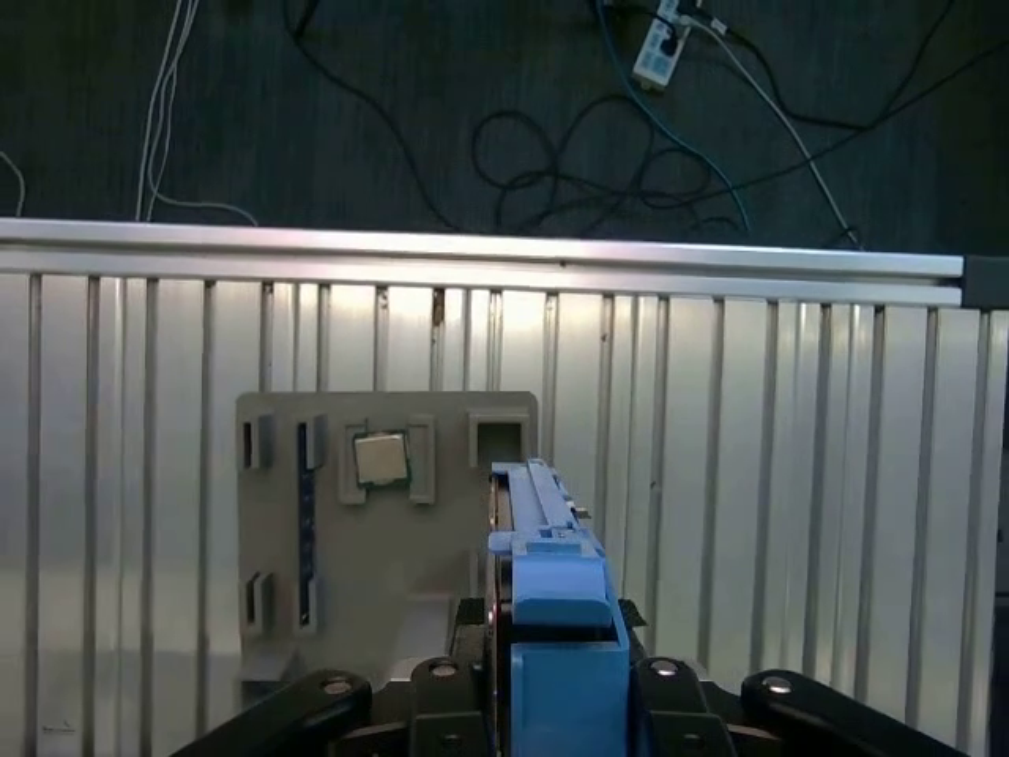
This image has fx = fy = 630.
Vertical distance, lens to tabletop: 443 mm
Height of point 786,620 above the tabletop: 0 mm
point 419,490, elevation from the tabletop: 16 mm
